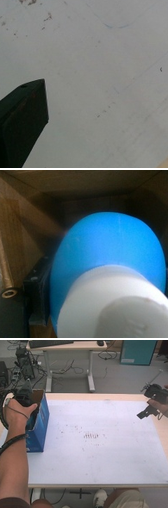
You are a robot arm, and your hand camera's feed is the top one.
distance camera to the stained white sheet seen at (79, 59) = 29 centimetres
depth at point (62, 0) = 29 centimetres
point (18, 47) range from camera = 29 centimetres
